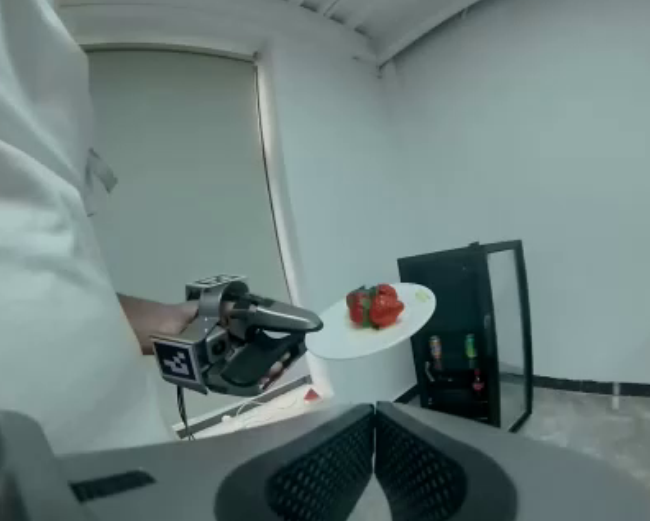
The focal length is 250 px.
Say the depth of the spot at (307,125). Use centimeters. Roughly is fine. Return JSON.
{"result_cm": 151}

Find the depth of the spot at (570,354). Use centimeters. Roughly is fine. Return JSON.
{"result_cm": 101}

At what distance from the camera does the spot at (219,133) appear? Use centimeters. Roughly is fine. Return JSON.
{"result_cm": 135}

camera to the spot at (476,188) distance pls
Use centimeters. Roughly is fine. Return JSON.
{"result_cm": 146}

